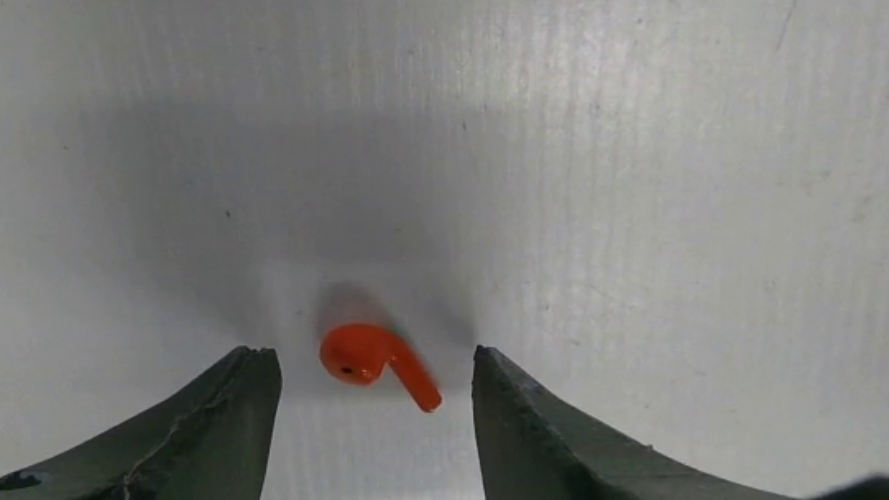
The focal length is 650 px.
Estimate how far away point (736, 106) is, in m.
0.134
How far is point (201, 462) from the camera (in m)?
0.092
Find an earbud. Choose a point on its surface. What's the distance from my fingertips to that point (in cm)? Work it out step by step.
Where the fingertips would meet: at (369, 359), depth ≈ 14.9 cm
Earbud: at (355, 349), depth ≈ 14.9 cm
Forward = object depth - fingertip depth = 14.9 - 14.9 = 0.0 cm
Right of the fingertips ≈ -0.3 cm
Down from the fingertips ≈ -0.2 cm
Distance = √(forward² + right² + down²) = √(0.0² + (-0.3)² + (-0.2)²) = 0.4 cm
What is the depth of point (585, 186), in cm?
14.1
